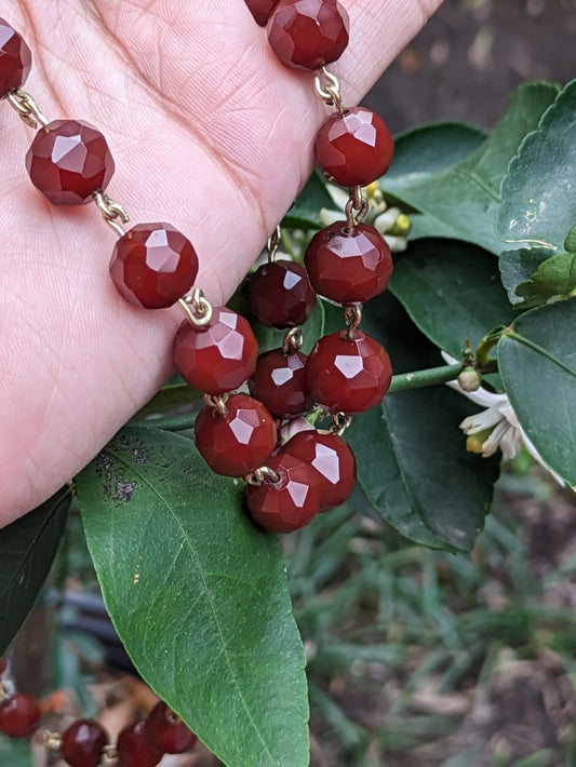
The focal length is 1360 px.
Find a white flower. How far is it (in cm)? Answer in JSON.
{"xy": [496, 425], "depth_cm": 23.3}
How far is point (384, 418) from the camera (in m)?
0.25
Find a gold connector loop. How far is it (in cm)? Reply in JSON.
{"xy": [330, 90], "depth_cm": 22.8}
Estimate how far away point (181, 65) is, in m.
0.24
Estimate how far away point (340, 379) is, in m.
0.22
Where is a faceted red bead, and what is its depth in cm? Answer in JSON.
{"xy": [349, 263], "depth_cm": 22.2}
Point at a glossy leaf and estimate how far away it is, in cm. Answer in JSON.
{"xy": [418, 445], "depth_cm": 25.2}
